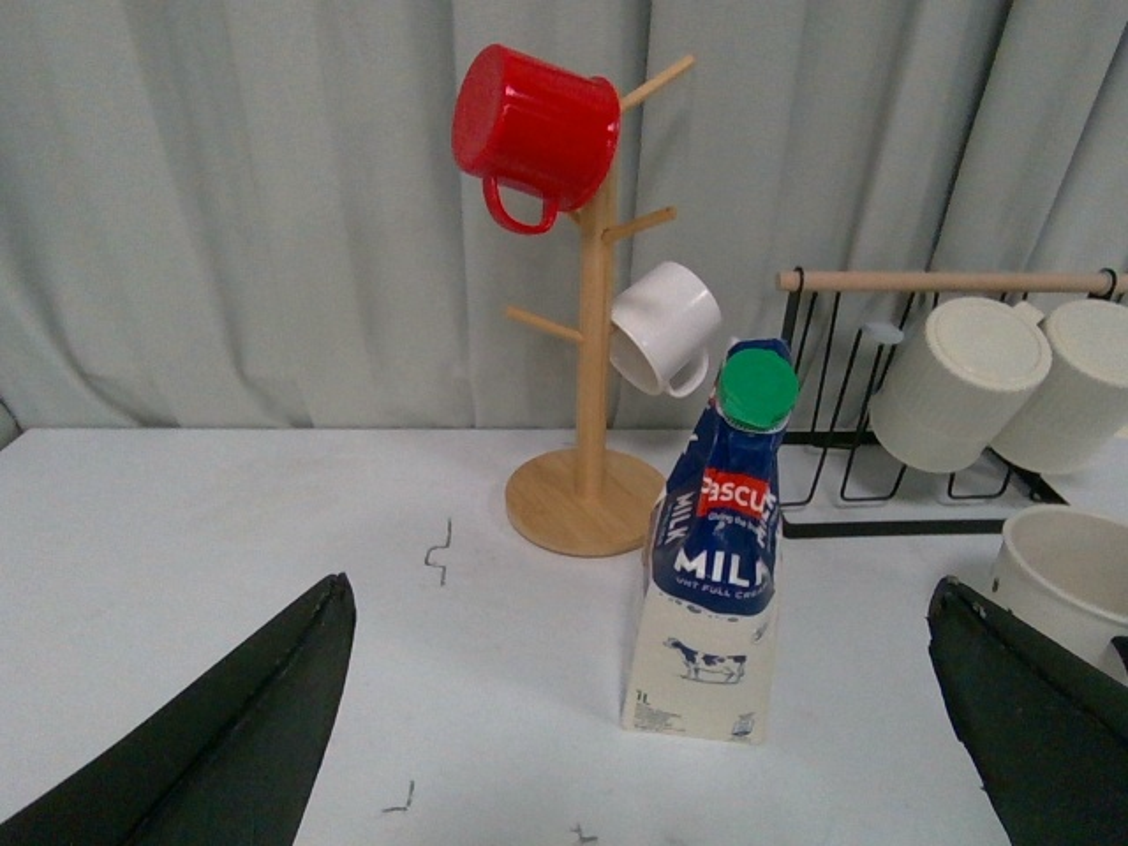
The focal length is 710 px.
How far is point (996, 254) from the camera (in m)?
0.540
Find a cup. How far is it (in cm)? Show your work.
Position in the image: (534, 131)
Opposite edges: (503, 225), (554, 68)
Apparent span = sqrt((554 - 503)^2 + (225 - 68)^2) = 165 px
Actual span ≈ 8.3 cm
Distance = focal length * actual span / apparent span = 710 * 8.3 / 165 = 35.7 cm
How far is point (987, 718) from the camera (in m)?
0.087
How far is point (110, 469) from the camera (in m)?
0.572
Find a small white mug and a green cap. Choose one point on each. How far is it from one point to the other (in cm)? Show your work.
Small white mug: pixel (961, 378), depth ≈ 41.5 cm
Green cap: pixel (758, 386), depth ≈ 27.0 cm
Offset in the image plane ≈ 16.2 cm
Depth offset = 41.5 - 27.0 = 14.5 cm
Distance = sqrt(offset in the image plane^2 + depth offset^2) = sqrt(16.2^2 + 14.5^2) = 21.7 cm
